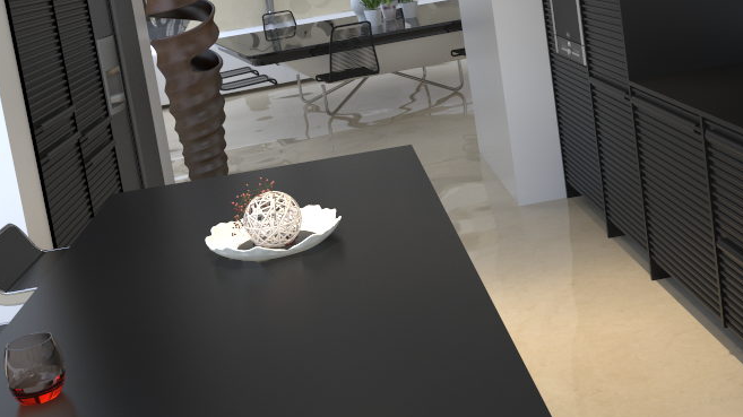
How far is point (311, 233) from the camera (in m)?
2.457
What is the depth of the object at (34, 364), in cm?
176.1
